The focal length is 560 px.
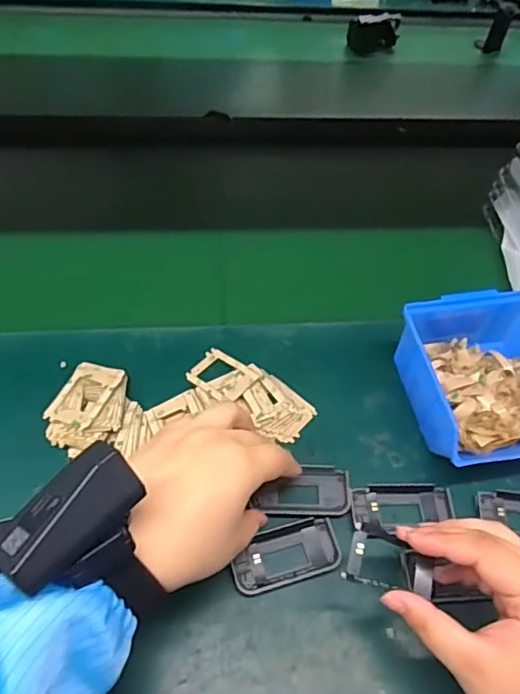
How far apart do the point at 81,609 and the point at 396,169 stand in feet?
2.31

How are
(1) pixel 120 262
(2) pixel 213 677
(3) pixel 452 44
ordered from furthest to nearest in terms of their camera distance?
1. (3) pixel 452 44
2. (1) pixel 120 262
3. (2) pixel 213 677

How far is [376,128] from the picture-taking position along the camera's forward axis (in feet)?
2.50

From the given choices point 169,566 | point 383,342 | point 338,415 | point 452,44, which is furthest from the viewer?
point 452,44

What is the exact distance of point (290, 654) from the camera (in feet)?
1.14

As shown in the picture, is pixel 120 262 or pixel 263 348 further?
pixel 120 262

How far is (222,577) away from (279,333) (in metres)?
0.22

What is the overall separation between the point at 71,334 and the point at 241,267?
0.607ft

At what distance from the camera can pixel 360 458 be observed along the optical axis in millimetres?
431

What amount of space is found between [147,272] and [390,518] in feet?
1.09

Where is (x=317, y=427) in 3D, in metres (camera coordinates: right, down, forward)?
(0.047, 0.066, 0.448)

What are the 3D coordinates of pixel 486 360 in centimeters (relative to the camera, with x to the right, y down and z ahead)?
(19.5, 1.2, 47.1)

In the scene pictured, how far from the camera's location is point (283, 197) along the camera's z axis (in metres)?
0.82

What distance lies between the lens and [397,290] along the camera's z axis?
59.6 cm

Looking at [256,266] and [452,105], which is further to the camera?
[452,105]

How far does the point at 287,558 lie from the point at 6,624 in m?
0.20

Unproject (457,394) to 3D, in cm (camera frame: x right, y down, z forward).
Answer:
(15.7, 3.8, 43.5)

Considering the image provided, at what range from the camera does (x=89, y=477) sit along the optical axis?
0.843ft

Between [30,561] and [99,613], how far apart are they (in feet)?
0.14

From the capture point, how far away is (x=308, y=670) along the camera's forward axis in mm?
343

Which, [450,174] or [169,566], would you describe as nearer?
[169,566]

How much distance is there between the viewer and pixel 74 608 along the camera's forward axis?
0.25 metres

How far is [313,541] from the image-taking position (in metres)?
0.39
